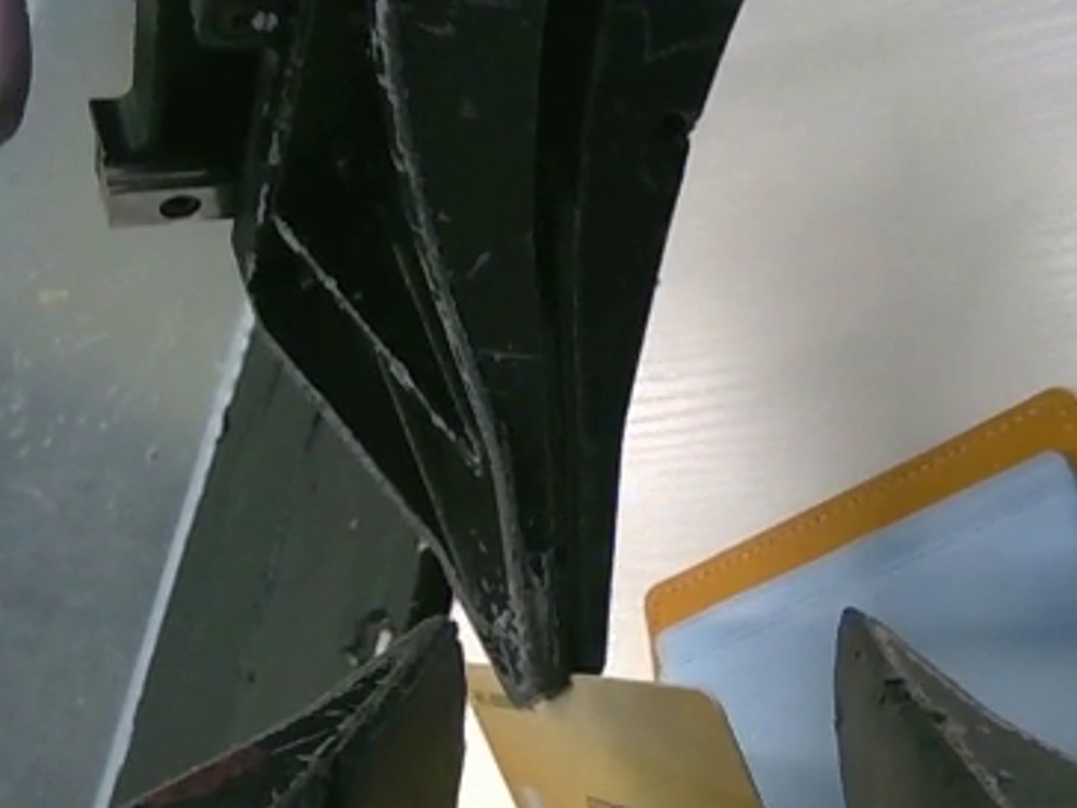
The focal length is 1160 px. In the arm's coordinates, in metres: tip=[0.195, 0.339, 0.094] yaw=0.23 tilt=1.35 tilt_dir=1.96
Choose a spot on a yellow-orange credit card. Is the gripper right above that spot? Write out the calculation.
Yellow-orange credit card: at (625, 773)
Going straight down, the gripper lands at: (918, 755)
Offset right in the picture ≈ -0.015 m
Offset up in the picture ≈ -0.013 m
Picture right, in the arm's axes = (cos(yaw), sin(yaw)) = (cos(0.23), sin(0.23)) = (0.974, 0.228)
Picture up, in the arm's axes = (-sin(yaw), cos(yaw)) = (-0.228, 0.974)
Move = offset right × picture right + offset up × picture up = -0.015 × (0.974, 0.228) + (-0.013) × (-0.228, 0.974) = (-0.012, -0.016) m
Goal = tip + move = (0.195, 0.339) + (-0.012, -0.016) = (0.183, 0.323) m
Length of the move = √((-0.012)² + (-0.016)²) = 0.02000 m
Lined up (within 0.02 m)? 0.02000 ≥ 0.02, so no
